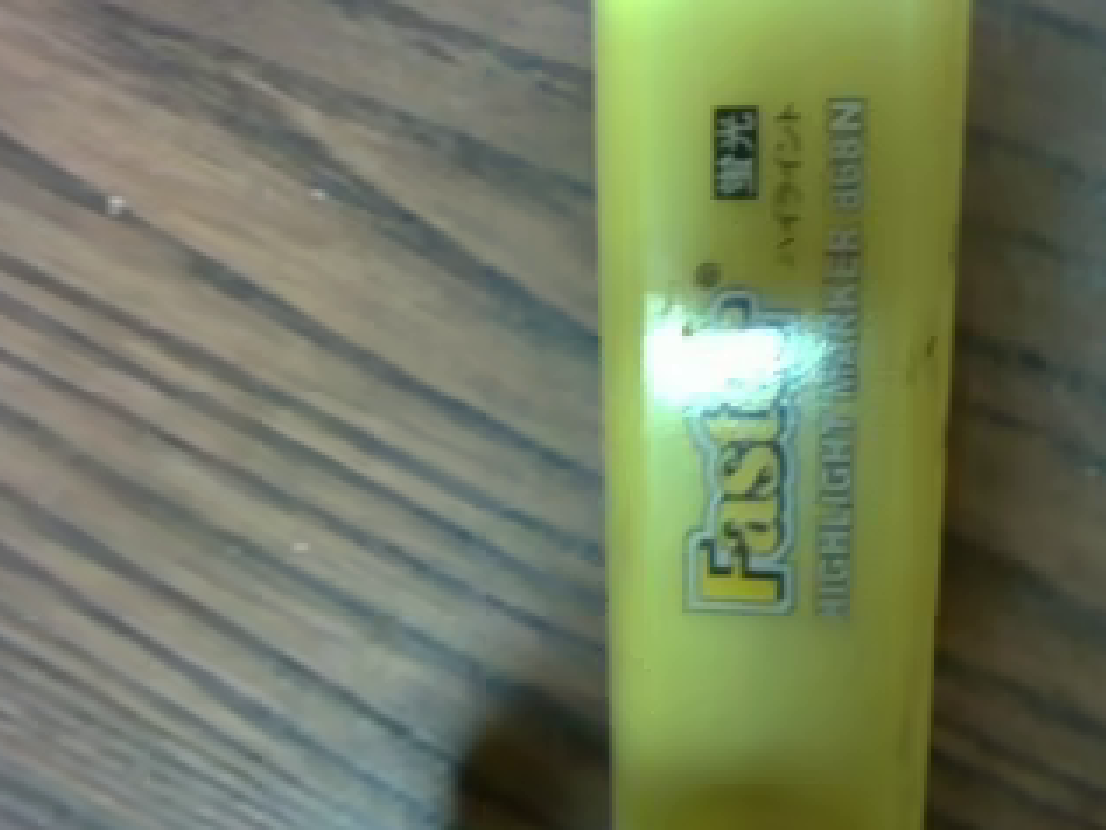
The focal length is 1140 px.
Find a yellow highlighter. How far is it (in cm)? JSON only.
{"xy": [775, 47], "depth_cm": 7.1}
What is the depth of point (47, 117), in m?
0.098
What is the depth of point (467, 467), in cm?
9.8
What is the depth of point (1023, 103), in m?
0.084
